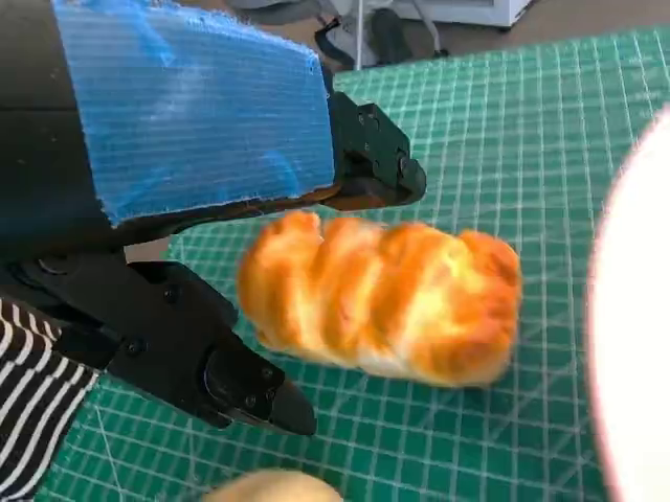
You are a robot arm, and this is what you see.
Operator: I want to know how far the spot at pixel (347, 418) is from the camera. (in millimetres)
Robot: 166
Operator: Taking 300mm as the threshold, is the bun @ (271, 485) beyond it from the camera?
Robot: no
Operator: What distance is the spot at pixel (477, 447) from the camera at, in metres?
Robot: 0.145
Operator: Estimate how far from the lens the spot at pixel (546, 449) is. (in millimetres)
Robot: 138
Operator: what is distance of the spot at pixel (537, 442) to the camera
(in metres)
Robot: 0.140
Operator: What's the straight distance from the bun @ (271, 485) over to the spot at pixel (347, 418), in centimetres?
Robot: 4.3
